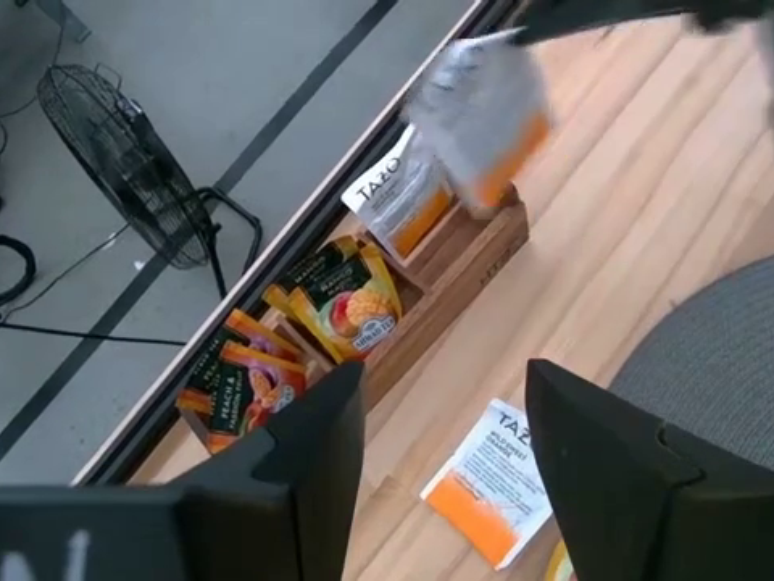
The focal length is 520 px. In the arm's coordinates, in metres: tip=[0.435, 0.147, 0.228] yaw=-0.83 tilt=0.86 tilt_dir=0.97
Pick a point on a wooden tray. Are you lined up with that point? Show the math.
Wooden tray: at (487, 242)
Going straight down, the gripper lands at: (521, 499)
Gap right in the image ≈ -0.001 m
Gap up in the image ≈ 0.144 m
Image right, in the arm's axes = (cos(yaw), sin(yaw)) = (cos(-0.83), sin(-0.83)) = (0.675, -0.738)
Image up, in the arm's axes = (-sin(yaw), cos(yaw)) = (0.738, 0.675)
Move = gap right · image right + gap up · image up = -0.001 · (0.675, -0.738) + 0.144 · (0.738, 0.675) = (0.106, 0.098) m
Target = tip + move = (0.435, 0.147) + (0.106, 0.098) = (0.541, 0.245) m
Distance to move = √(0.106² + 0.098²) = 0.144 m
Lined up (within 0.02 m)? 0.144 ≥ 0.02, so no
